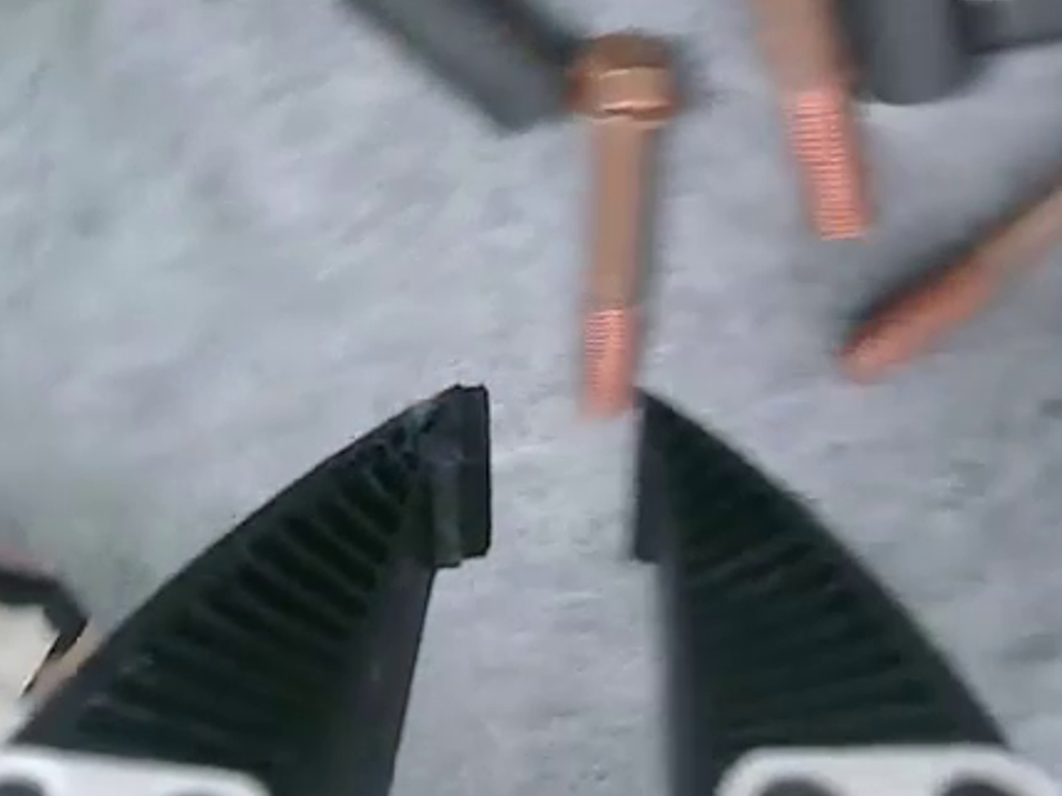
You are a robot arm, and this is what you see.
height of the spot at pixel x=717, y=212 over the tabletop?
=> 0.0 cm
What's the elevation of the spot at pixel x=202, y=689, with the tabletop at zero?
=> 12.2 cm
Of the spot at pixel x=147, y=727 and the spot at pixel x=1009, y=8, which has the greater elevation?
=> the spot at pixel x=147, y=727
